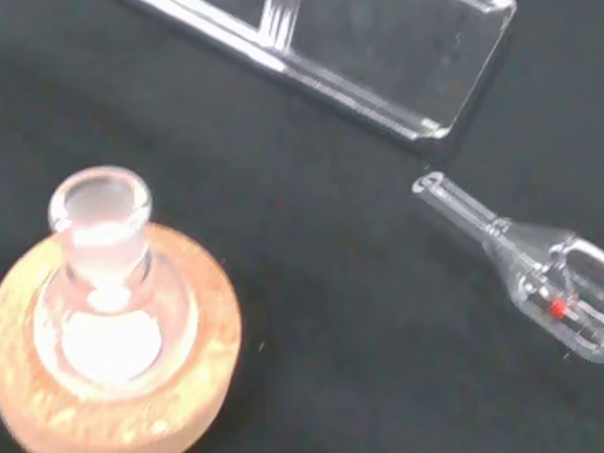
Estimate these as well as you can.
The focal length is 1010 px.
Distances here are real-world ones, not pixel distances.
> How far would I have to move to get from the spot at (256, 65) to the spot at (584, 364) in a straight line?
18.2 cm.
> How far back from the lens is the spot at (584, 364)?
38.7 cm.
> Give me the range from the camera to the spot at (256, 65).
43.2 cm.
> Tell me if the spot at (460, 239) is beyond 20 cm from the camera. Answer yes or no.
Yes.
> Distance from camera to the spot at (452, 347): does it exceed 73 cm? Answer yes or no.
No.
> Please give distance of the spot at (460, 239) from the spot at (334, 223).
5.2 cm.
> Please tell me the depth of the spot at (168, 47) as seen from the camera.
42.7 cm.
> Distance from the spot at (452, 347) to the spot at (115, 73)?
17.4 cm.
